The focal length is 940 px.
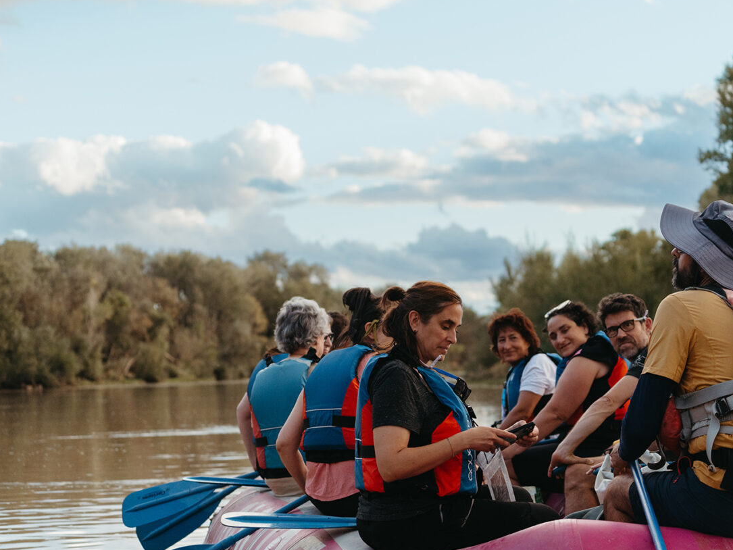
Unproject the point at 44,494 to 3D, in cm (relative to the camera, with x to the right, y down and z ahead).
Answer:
(-365, 249, 1071)

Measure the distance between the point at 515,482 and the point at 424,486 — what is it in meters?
2.28

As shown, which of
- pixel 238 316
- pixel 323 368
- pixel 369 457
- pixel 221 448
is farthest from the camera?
pixel 238 316

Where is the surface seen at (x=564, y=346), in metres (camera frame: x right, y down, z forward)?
(1.22, 0.44, 5.79)

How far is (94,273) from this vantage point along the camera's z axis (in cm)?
5303

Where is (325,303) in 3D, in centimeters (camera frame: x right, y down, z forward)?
(-297, 206, 6909)

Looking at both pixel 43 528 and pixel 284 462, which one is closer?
pixel 284 462

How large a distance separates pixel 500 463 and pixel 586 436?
0.72 m

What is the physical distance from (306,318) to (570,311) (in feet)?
5.33

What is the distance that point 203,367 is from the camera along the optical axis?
5856 cm

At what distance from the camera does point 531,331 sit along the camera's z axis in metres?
6.07

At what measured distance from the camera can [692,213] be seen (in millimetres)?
3488

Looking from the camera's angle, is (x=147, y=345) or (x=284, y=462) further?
(x=147, y=345)

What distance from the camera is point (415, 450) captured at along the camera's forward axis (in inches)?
130

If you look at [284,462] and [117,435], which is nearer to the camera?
[284,462]

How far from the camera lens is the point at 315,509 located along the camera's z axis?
501 cm

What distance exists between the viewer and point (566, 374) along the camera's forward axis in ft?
17.0

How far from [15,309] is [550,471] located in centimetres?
4427

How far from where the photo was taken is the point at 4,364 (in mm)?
42236

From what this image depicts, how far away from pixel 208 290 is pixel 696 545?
2372 inches

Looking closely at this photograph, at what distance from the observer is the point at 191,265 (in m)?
63.2

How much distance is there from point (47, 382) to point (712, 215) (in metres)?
44.5

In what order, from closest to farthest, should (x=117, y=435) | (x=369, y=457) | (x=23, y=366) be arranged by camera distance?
(x=369, y=457) → (x=117, y=435) → (x=23, y=366)
